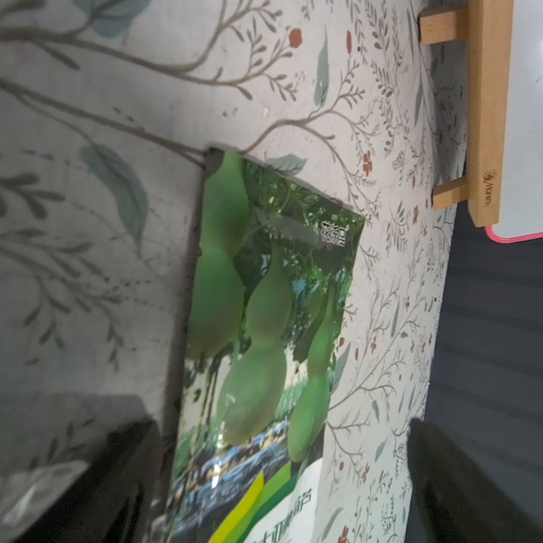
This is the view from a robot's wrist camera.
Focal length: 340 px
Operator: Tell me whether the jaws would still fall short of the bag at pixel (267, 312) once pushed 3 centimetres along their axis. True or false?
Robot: True.
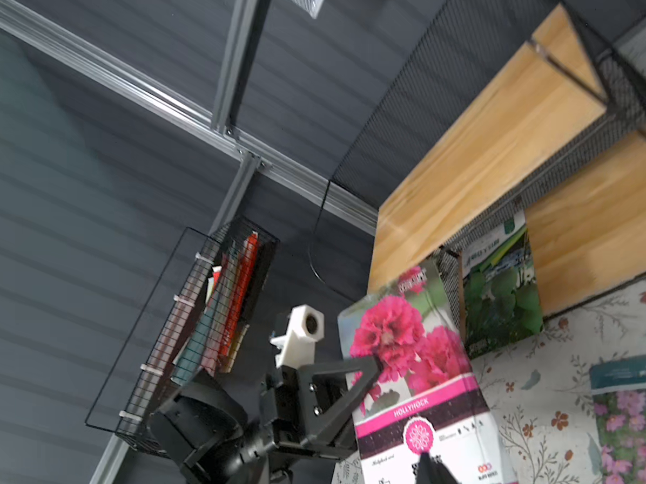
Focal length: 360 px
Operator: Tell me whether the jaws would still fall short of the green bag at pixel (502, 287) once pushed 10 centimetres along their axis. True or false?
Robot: True.
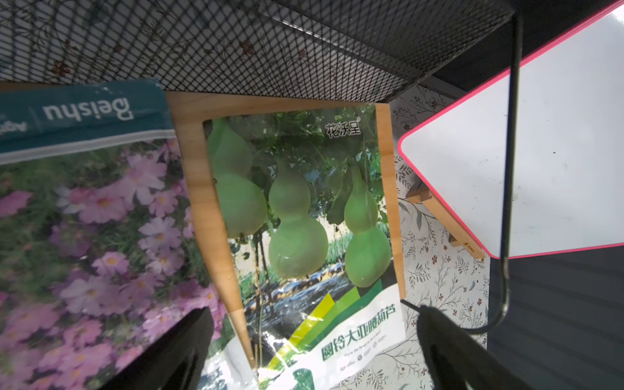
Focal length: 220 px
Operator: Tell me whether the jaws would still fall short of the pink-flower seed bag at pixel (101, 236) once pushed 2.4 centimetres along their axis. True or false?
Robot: False.
